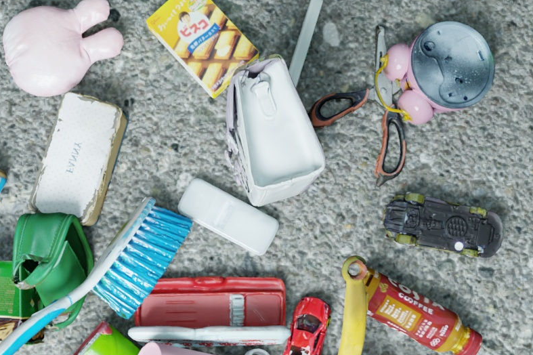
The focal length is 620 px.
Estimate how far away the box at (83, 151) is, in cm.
82.9
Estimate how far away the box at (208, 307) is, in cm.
79.1
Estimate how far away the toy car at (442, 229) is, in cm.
82.8
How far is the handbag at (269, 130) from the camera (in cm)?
76.0
